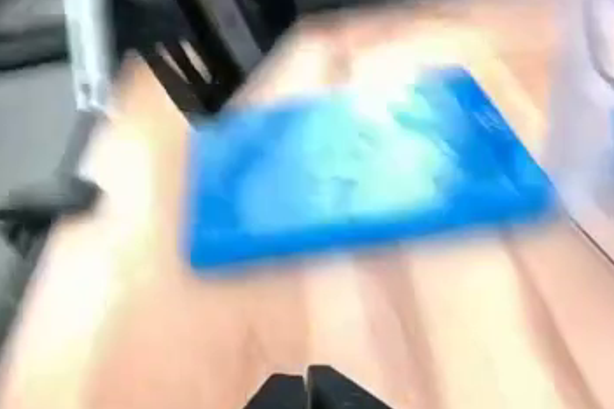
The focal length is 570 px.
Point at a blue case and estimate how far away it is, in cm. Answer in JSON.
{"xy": [345, 170], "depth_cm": 30.4}
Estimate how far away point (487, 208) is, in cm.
26.0
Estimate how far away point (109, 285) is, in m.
0.291
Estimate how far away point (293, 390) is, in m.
0.093
